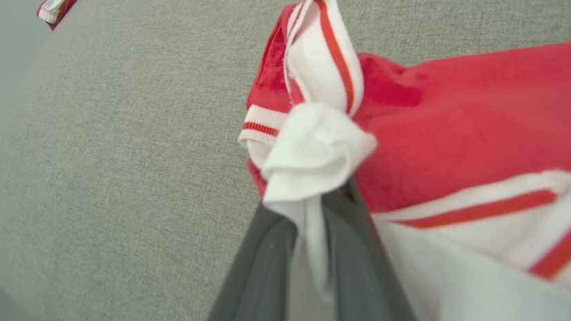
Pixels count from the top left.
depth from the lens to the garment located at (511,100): 13 centimeters.
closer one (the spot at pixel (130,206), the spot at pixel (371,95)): The spot at pixel (371,95).
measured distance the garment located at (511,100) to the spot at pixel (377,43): 8 centimeters.
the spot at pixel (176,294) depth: 20 centimeters.
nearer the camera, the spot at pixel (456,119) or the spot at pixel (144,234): The spot at pixel (456,119).
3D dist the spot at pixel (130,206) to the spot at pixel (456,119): 21 centimeters.
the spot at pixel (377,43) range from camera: 18 centimeters.
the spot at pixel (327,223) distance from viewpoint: 8 centimeters.
